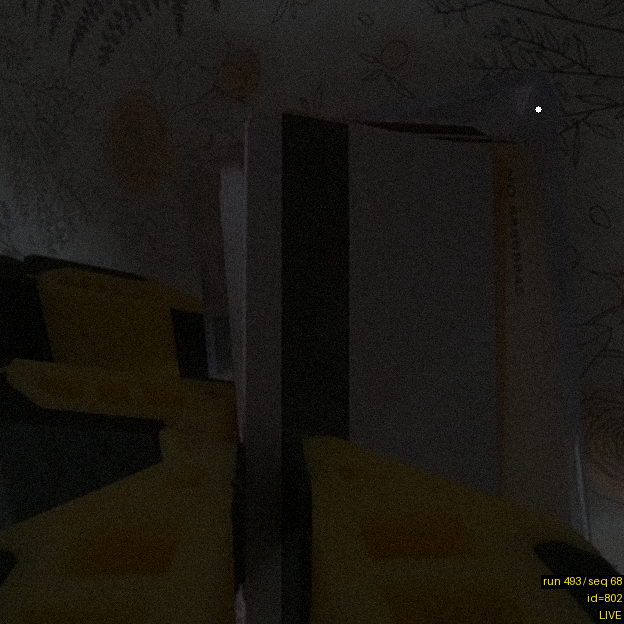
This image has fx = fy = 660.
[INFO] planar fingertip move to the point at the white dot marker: right by 2.6 inches, then up by 1.1 inches
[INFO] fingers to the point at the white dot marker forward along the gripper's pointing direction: 3.3 inches
